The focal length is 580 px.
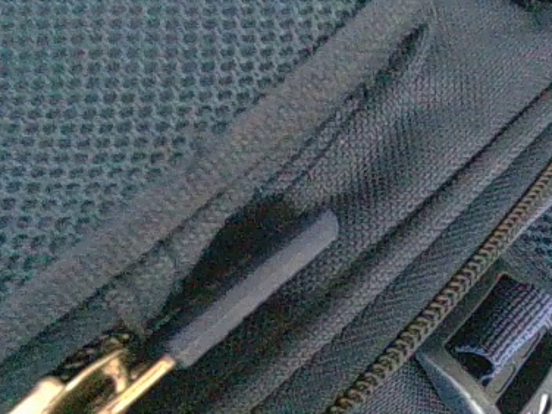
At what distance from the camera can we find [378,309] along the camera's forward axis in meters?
0.083

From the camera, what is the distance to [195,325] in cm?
6.5

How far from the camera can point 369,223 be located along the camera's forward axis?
0.082 m

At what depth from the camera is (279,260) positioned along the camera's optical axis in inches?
2.71

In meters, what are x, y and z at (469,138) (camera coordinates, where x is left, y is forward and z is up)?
(-0.030, 0.089, 0.010)

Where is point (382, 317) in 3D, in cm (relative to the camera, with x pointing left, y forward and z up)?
(-1.6, 8.3, -1.6)

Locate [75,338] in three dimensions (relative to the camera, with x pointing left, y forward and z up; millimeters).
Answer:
(23, 65, -15)

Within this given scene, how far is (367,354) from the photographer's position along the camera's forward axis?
0.268 ft

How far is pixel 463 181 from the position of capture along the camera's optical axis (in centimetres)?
8.7

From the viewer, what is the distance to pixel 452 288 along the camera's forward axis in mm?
85

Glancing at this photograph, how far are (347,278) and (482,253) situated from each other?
0.024 m

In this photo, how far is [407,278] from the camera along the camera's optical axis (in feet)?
0.281

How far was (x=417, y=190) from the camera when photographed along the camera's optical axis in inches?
3.32
